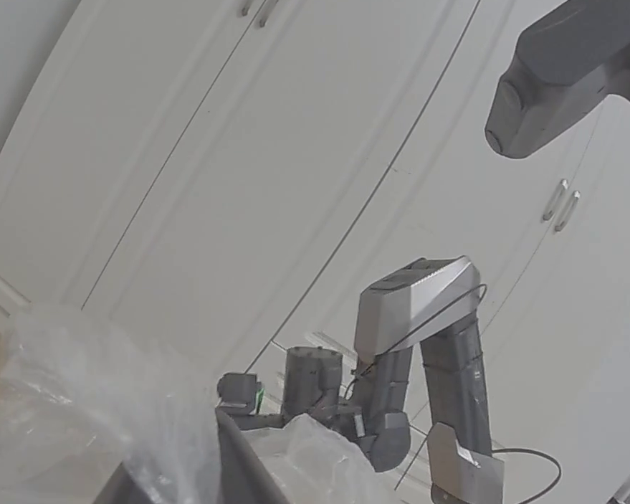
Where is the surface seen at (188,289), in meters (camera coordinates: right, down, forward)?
(-0.267, 0.083, 0.767)

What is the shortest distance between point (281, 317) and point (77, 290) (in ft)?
1.564

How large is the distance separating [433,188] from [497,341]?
383 mm

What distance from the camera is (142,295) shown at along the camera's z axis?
2.485 ft

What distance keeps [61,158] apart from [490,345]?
107.2 cm

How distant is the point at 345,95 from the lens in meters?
0.737

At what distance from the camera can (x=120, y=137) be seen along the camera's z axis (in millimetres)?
695

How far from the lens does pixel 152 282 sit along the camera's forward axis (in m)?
0.756

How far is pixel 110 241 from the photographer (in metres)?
0.729

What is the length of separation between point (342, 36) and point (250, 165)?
333 millimetres

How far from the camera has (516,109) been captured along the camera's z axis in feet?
0.604

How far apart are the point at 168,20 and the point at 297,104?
338 millimetres

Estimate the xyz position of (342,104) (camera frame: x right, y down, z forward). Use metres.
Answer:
(0.066, -0.295, 0.739)

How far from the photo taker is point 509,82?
0.576 ft

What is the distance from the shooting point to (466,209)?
80.2 cm

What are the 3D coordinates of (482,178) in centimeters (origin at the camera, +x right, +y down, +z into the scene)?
(36.3, -14.8, 79.5)

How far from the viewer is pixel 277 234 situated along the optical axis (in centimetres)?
76.7

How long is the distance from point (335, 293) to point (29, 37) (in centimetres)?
105.7

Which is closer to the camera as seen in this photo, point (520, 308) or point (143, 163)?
point (143, 163)

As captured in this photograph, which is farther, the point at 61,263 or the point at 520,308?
the point at 520,308
